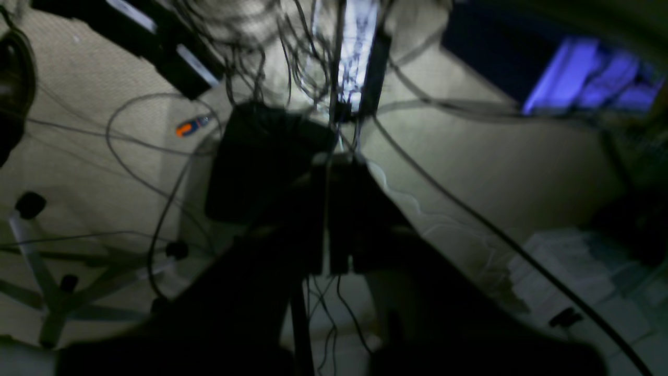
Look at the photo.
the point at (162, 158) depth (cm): 48.6
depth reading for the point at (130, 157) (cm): 47.7
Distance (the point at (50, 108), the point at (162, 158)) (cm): 15.7
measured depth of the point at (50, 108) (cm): 41.2
